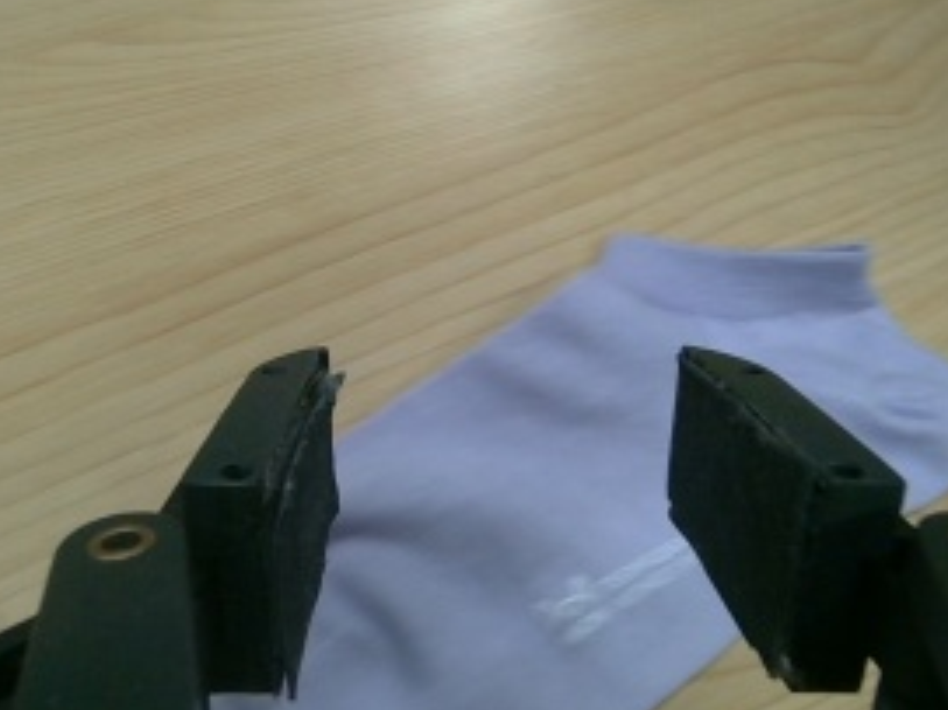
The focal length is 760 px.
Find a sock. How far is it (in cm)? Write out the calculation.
Position in the image: (522, 617)
Endpoints: (439, 375), (676, 687)
Size in pixels = √((676 - 439)² + (687 - 375)²) = 392 px
Real size ≈ 7.9 cm
Distance from the camera = focal length · real size / size in pixels = 760 · 7.9 / 392 = 15.3 cm
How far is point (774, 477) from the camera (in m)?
0.076
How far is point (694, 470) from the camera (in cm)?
9.6
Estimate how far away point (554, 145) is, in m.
0.222
